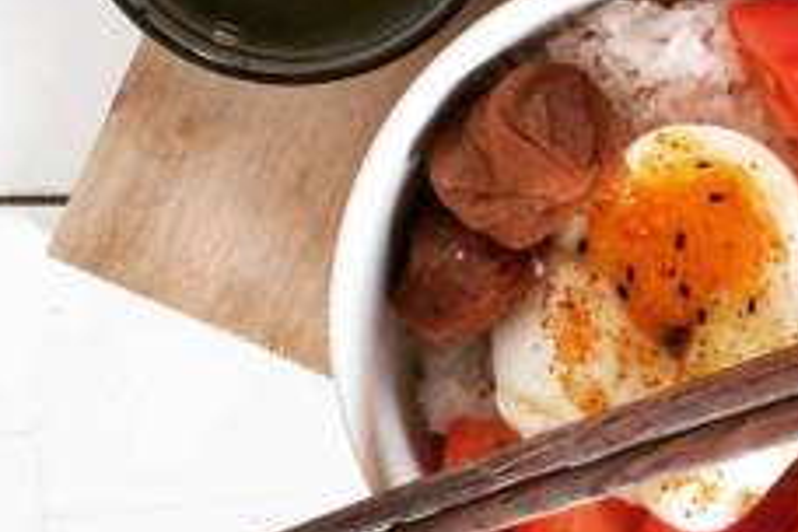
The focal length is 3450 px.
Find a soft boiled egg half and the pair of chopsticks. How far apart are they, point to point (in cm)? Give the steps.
Soft boiled egg half: pixel (673, 302), depth ≈ 62.2 cm
Pair of chopsticks: pixel (771, 404), depth ≈ 53.8 cm
Gap across the image ≈ 1.8 cm
Depth gap = 62.2 − 53.8 = 8.4 cm
Distance = √(gap across the image² + depth gap²) = √(1.8² + 8.4²) = 8.6 cm
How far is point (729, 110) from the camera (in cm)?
63.6
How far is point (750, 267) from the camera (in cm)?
61.6
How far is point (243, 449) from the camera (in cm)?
71.0
